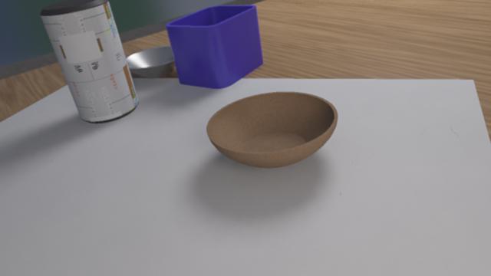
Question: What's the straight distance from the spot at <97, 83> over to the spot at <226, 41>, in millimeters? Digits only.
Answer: 147

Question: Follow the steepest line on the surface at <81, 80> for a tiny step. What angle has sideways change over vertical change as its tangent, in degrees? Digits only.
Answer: 0

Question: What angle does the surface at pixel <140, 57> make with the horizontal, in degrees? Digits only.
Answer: 41

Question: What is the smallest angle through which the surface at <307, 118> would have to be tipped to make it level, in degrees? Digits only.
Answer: 45

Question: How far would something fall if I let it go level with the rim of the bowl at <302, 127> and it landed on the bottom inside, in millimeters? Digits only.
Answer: 27

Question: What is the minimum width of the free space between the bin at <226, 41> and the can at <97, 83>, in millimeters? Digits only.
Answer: 61

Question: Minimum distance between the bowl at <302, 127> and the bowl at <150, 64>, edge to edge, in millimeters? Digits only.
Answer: 185

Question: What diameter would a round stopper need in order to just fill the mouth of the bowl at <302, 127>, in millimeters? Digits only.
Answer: 98

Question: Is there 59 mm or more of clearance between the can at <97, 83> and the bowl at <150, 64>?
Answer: no

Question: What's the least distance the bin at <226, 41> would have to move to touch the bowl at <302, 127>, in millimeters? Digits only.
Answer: 112

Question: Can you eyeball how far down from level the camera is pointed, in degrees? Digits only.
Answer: 29

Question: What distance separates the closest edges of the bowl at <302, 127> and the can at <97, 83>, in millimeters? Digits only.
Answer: 138

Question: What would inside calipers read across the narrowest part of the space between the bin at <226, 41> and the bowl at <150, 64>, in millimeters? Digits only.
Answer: 5

